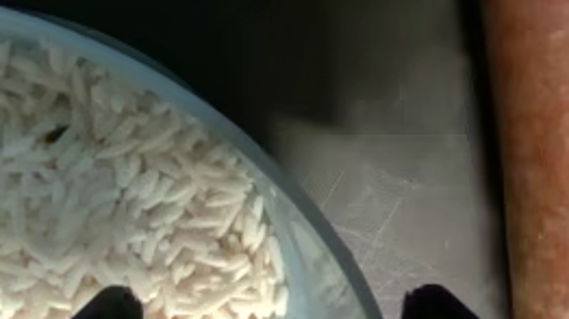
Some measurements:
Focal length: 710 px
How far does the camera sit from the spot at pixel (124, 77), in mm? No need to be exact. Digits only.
100
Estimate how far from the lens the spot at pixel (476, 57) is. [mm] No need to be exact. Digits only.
119
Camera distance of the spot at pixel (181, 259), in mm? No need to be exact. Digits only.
111
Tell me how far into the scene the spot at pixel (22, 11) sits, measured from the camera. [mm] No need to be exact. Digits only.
105
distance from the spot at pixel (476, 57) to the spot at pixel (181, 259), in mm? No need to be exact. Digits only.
59
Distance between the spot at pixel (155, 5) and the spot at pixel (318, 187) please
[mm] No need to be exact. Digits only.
43
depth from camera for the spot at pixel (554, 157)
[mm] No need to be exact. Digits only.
104
